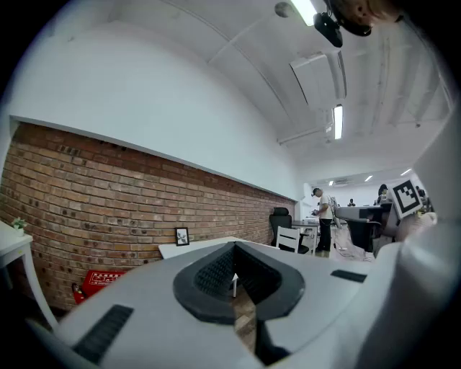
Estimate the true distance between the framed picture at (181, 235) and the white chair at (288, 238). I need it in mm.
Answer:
1634 millimeters
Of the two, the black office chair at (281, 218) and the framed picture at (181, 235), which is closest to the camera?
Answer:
the framed picture
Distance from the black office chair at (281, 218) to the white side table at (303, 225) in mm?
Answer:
821 millimeters
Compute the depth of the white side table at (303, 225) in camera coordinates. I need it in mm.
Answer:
2166 millimeters
